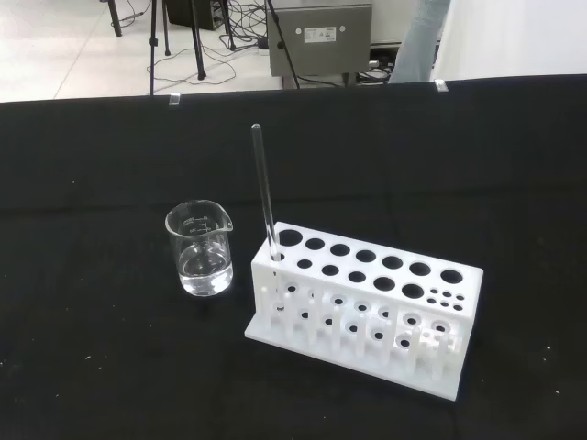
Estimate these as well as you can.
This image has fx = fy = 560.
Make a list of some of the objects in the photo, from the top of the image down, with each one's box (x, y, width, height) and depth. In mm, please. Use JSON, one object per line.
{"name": "gray metal box", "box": [267, 0, 105, 77], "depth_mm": 2352}
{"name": "black tripod", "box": [149, 0, 87, 96], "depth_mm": 2038}
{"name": "glass stirring rod", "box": [251, 124, 30, 137], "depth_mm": 487}
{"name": "clear glass beaker", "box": [165, 201, 68, 95], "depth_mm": 680}
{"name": "white test tube rack", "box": [245, 223, 237, 178], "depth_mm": 561}

